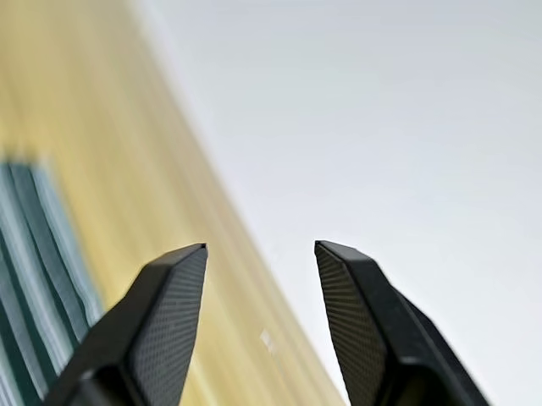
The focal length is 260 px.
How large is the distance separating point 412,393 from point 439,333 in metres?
0.014

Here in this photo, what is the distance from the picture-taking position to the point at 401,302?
0.203ft

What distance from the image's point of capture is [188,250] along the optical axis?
0.088m

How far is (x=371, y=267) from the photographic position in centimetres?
7.0

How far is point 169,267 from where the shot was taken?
7.0 centimetres

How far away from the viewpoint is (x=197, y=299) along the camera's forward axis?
90 mm

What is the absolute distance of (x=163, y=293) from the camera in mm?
64

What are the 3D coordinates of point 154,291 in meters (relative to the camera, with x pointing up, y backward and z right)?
(-0.018, -0.063, -0.028)

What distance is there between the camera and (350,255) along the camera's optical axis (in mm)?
76

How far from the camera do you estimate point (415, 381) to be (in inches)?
2.11

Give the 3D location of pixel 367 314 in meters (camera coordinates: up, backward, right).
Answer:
(-0.022, -0.058, 0.022)

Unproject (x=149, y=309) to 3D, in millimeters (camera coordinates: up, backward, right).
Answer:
(-21, -60, -28)

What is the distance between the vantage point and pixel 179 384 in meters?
0.074
